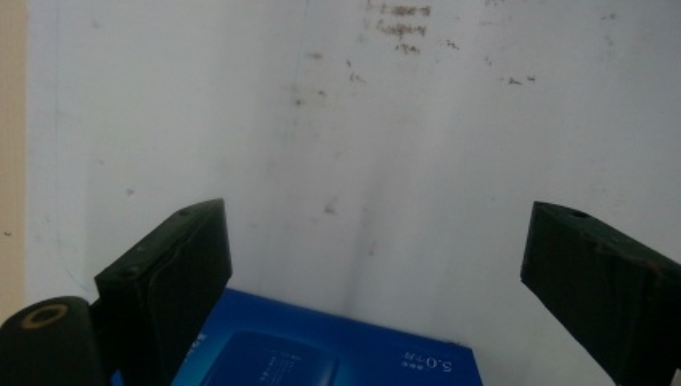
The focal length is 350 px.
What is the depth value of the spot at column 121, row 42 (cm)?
24.4 centimetres.
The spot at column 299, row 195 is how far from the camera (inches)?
9.7 inches.
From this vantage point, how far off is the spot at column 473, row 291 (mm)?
243 millimetres.
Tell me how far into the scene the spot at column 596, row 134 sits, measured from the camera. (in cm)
21.3 centimetres.
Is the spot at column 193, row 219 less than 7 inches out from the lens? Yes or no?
Yes.
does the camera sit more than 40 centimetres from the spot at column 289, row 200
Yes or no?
No.
